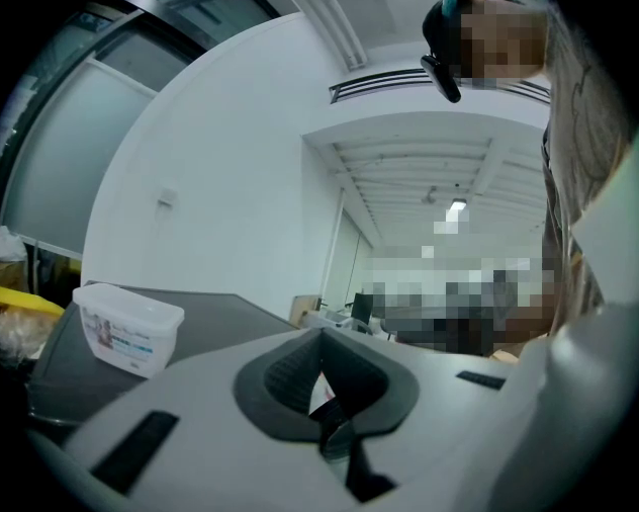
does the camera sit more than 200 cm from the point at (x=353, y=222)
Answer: Yep.
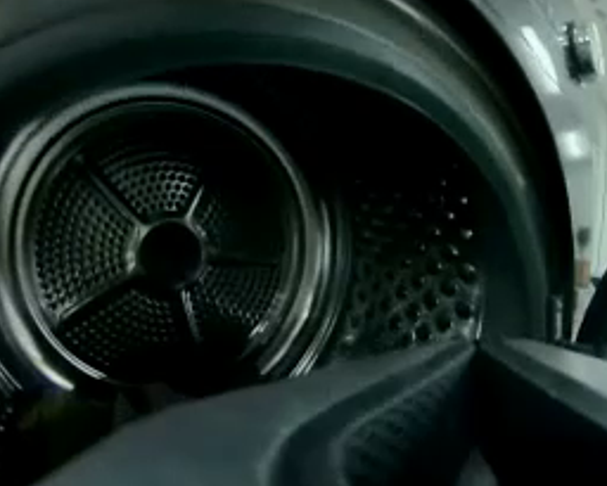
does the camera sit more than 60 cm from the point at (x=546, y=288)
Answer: Nope.
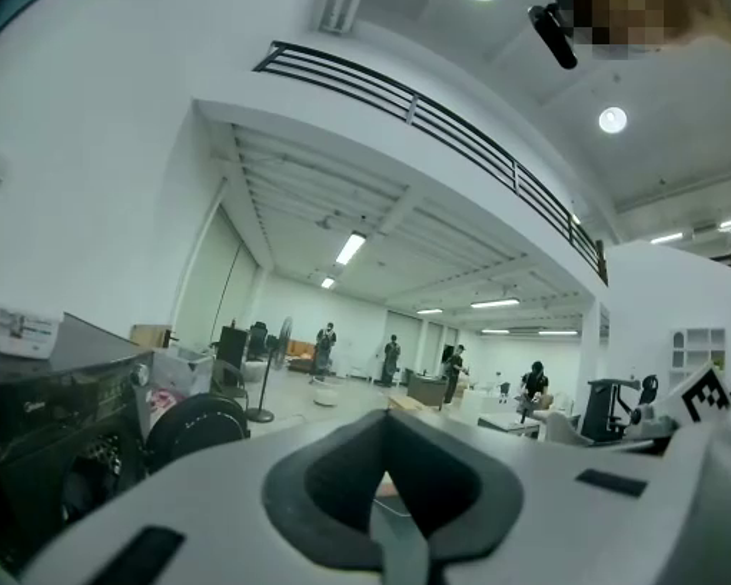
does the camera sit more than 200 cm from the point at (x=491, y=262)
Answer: Yep.
